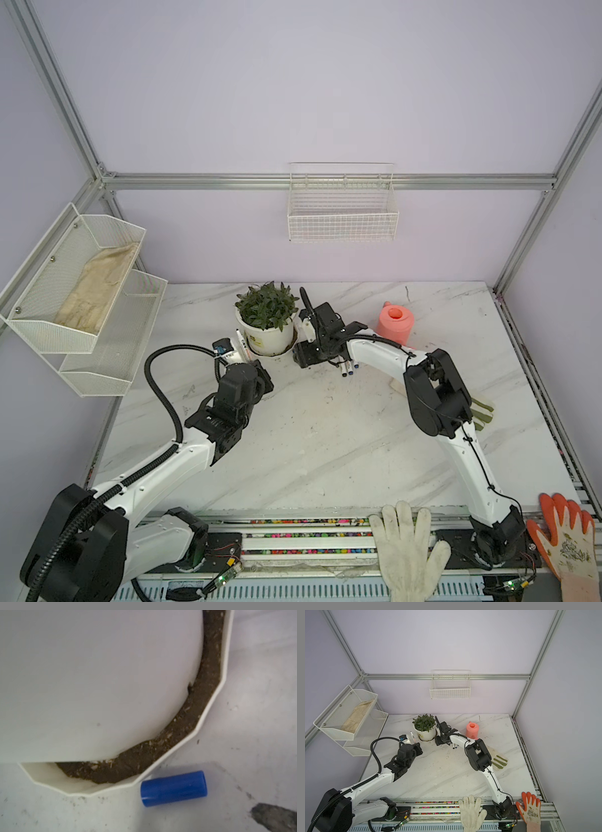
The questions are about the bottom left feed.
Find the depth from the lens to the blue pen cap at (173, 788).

9.8cm

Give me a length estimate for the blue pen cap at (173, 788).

3.5cm

